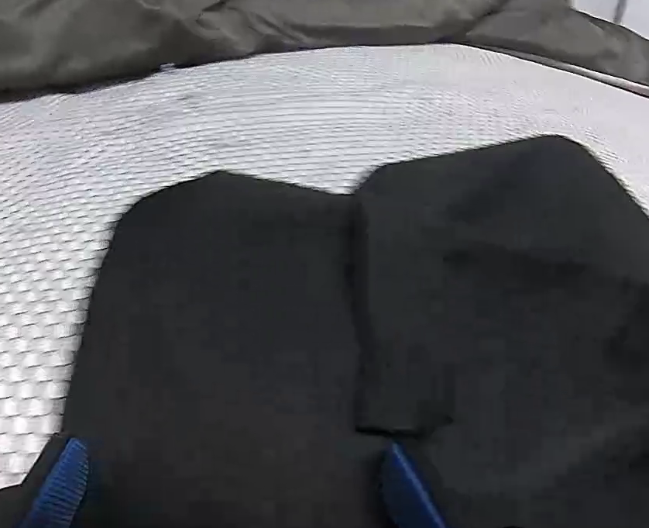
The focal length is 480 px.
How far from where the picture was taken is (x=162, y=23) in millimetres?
414

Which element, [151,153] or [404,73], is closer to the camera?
[151,153]

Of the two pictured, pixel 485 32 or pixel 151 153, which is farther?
pixel 485 32

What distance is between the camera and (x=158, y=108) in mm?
367

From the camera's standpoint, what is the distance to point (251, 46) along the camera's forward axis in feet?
1.514

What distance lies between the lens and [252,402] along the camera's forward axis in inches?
5.35

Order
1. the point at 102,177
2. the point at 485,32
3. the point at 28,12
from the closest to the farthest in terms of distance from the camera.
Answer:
the point at 102,177
the point at 28,12
the point at 485,32

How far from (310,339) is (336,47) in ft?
1.506

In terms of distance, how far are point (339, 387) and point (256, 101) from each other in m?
0.302

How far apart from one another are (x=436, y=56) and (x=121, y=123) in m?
0.400

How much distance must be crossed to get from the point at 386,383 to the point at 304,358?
0.090 ft

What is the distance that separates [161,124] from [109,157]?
5.9 cm

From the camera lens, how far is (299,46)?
1.624ft

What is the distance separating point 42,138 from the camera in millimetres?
324

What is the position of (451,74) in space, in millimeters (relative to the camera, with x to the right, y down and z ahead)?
(152, -217, 511)

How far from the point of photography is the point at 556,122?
458 millimetres

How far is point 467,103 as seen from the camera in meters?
0.446

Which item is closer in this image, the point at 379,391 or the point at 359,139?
the point at 379,391

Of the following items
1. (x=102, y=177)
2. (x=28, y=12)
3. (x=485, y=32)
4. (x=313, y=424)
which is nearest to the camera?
(x=313, y=424)

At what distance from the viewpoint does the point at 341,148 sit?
13.26 inches

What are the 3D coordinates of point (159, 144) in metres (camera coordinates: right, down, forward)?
(-0.113, -0.087, 0.320)

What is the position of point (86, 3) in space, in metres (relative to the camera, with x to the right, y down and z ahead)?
(-0.222, -0.275, 0.392)

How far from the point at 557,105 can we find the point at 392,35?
0.712ft
